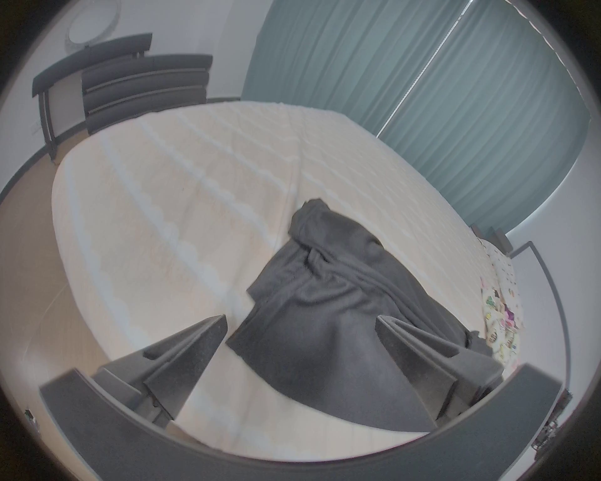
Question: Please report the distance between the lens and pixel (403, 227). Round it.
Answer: 31cm

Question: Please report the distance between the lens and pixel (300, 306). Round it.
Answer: 14cm

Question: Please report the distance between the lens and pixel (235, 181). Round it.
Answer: 20cm

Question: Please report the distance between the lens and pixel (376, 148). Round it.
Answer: 66cm

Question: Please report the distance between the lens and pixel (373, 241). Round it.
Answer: 21cm

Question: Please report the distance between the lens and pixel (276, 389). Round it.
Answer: 10cm

